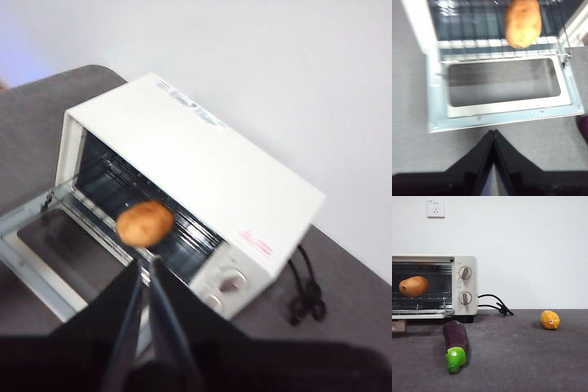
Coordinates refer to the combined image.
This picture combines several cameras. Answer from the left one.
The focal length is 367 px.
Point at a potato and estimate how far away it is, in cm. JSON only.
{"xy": [145, 223], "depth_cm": 51.9}
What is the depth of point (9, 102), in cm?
79.3
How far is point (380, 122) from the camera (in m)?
0.63
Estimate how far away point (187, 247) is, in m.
0.55
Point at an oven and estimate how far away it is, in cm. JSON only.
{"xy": [209, 180], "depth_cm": 49.8}
